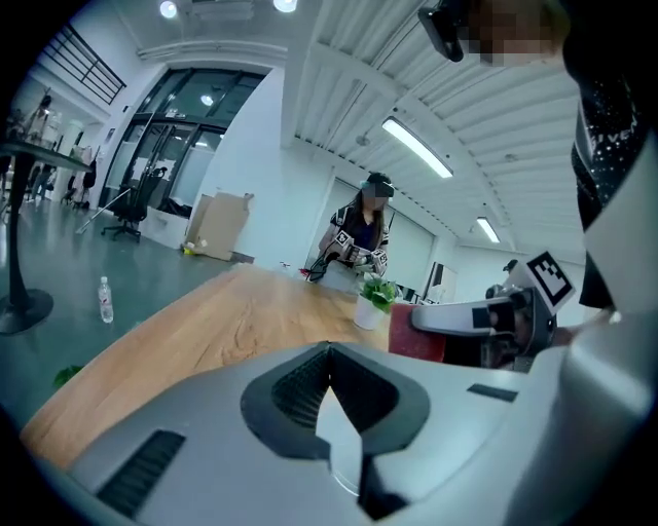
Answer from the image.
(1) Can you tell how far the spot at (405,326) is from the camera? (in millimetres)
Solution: Approximately 149 millimetres
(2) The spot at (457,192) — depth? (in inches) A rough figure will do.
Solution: Approximately 92 inches
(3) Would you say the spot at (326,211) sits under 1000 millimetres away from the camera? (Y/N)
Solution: N
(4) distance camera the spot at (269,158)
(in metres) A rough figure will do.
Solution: Approximately 2.53 metres
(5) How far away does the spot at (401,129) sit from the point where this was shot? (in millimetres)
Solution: Approximately 1327 millimetres
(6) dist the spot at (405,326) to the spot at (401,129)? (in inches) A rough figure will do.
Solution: Approximately 83 inches
